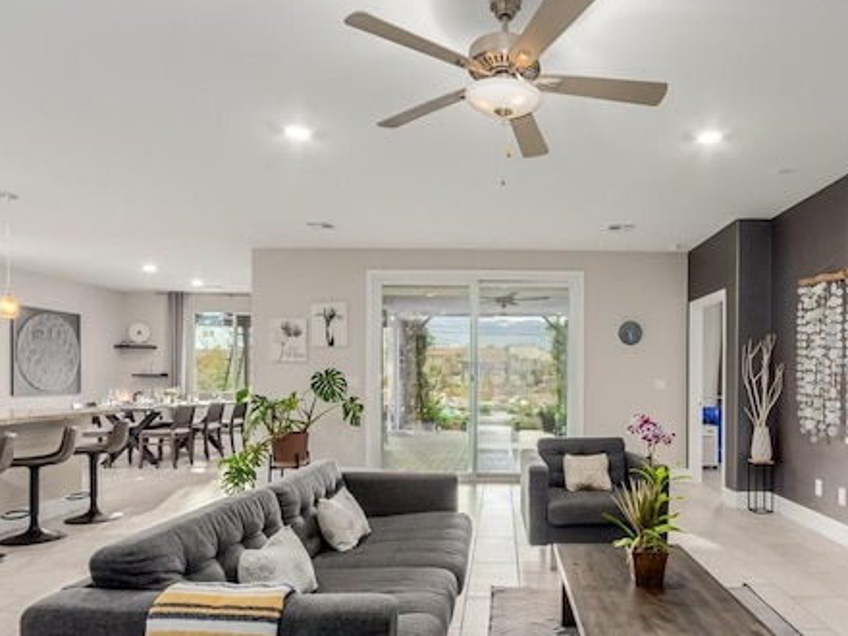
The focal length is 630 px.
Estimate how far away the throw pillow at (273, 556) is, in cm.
215.2
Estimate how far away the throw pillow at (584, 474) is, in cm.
441.8
